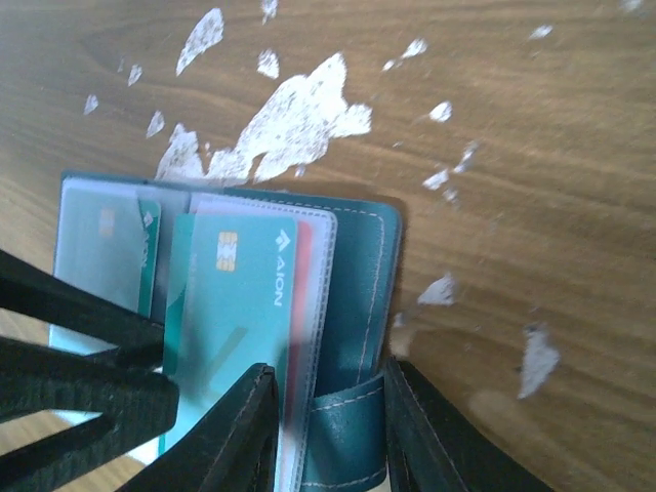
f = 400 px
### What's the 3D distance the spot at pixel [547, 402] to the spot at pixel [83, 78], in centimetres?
Roughly 21.7 centimetres.

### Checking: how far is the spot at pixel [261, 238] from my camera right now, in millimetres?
Roughly 102 millimetres.

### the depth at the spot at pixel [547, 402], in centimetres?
Roughly 8.0 centimetres.

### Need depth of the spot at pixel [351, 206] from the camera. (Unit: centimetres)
Roughly 9.8 centimetres.

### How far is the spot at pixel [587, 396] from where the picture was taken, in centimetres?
Roughly 7.7 centimetres.

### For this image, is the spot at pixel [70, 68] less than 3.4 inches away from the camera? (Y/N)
N.

